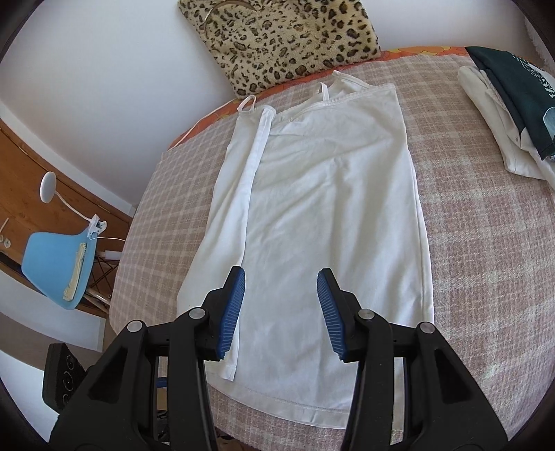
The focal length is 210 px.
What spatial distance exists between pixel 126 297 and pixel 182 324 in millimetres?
458

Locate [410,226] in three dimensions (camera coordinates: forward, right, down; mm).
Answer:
(155, 110, 7)

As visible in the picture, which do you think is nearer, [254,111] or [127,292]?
[254,111]

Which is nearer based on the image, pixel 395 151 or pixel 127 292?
pixel 395 151

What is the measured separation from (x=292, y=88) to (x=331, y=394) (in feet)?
1.55

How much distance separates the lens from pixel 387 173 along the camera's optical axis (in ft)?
0.60

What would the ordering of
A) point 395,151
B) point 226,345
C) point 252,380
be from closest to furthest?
point 226,345 → point 252,380 → point 395,151

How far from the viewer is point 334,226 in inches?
7.69

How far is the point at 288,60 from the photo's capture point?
0.36 m

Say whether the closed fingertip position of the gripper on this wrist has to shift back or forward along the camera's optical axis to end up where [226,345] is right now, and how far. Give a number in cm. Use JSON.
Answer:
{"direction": "back", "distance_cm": 6.0}

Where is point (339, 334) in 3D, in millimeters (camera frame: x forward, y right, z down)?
(72, 23, 45)

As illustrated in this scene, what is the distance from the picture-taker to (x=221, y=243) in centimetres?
26.2

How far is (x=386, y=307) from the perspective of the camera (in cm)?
13.8

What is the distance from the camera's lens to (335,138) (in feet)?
0.79

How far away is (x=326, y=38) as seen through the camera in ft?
0.99

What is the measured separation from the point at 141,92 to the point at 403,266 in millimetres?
872

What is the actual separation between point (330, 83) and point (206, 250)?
34.5 cm

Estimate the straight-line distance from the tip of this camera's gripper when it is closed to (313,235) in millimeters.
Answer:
84

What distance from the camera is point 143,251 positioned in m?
0.40

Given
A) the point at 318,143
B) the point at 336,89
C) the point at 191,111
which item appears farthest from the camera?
the point at 191,111

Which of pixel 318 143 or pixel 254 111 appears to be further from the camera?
pixel 254 111

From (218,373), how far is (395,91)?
1.349ft

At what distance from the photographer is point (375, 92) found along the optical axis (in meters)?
0.23

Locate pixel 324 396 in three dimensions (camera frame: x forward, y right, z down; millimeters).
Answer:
(126, 37, 144)

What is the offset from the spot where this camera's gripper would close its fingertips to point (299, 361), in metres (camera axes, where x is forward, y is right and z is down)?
(0.023, 0.016, 0.085)

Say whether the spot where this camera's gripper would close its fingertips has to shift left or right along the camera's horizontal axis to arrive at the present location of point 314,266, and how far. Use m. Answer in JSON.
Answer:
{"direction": "right", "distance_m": 0.031}
